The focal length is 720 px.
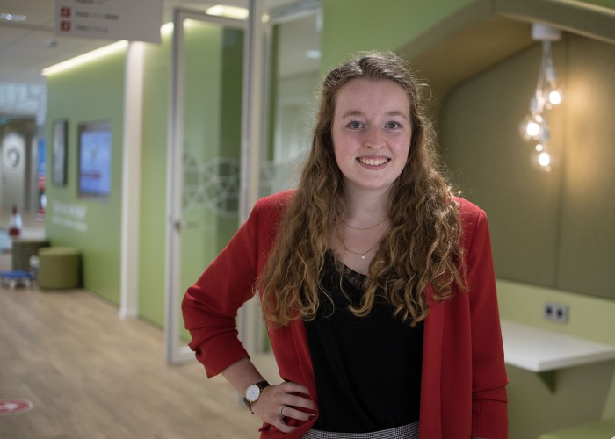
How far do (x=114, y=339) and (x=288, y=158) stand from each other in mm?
2217

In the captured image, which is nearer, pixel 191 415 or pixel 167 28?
pixel 191 415

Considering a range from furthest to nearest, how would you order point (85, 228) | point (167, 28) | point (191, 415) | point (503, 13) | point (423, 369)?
point (85, 228) > point (167, 28) > point (191, 415) > point (503, 13) > point (423, 369)

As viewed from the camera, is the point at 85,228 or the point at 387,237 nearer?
the point at 387,237

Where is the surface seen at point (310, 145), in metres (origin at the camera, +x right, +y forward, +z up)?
(0.01, 1.74, 0.18)

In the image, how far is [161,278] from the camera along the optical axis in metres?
6.80

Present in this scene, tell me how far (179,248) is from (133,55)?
2.39 meters

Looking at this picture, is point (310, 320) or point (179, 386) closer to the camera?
point (310, 320)

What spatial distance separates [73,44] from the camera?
4090mm

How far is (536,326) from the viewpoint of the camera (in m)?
3.71

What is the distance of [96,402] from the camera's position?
4312 millimetres

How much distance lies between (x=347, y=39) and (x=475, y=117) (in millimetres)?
910

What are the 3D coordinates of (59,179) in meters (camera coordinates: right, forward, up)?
(-2.03, 5.91, 0.33)

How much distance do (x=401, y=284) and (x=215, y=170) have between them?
4443 millimetres

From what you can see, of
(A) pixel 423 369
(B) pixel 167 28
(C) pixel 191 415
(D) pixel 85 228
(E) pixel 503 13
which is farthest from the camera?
(D) pixel 85 228

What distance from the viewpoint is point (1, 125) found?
10.5 ft

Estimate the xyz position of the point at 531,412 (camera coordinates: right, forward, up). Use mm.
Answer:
(1137, 3674, -981)

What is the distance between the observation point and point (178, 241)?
557 cm

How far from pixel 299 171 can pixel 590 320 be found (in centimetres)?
220

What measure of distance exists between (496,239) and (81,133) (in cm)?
497

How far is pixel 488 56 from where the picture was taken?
373 cm

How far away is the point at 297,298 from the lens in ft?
4.95

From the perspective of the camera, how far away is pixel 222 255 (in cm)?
169
